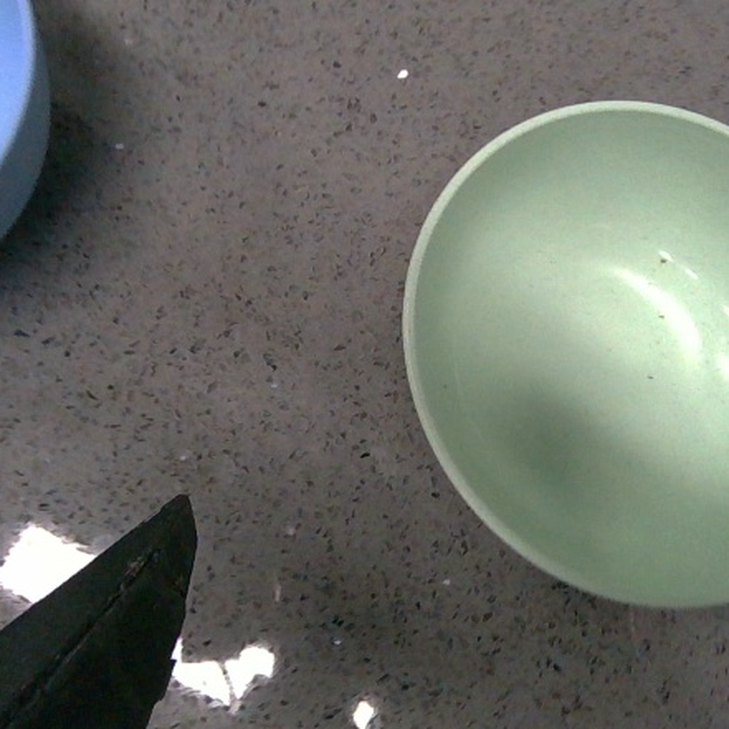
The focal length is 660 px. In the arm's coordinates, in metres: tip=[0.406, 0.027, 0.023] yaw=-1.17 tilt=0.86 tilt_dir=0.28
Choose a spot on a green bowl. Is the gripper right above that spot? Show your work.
Green bowl: at (648, 349)
Where the gripper would land: (377, 549)
Offset right in the picture ≈ 0.086 m
Offset up in the picture ≈ 0.065 m
Picture right, in the arm's axes = (cos(yaw), sin(yaw)) = (cos(-1.17), sin(-1.17)) = (0.390, -0.921)
Picture up, in the arm's axes = (-sin(yaw), cos(yaw)) = (0.921, 0.390)
Move = offset right × picture right + offset up × picture up = 0.086 × (0.390, -0.921) + 0.065 × (0.921, 0.390) = (0.093, -0.054) m
Target = tip + move = (0.406, 0.027) + (0.093, -0.054) = (0.499, -0.027) m
Distance to move = √(0.093² + (-0.054)²) = 0.108 m
Lined up (within 0.02 m)? 0.108 ≥ 0.02, so no
